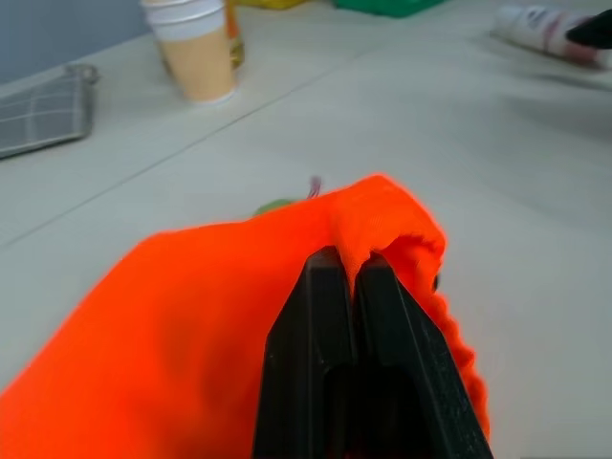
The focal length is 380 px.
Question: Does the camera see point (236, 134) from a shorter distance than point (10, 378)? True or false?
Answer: false

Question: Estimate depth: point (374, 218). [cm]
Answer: About 9 cm from the camera.

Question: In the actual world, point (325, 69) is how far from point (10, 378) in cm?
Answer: I get 39 cm.

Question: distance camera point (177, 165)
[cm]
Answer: Depth: 31 cm.

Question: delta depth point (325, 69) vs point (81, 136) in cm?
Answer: 6 cm behind.

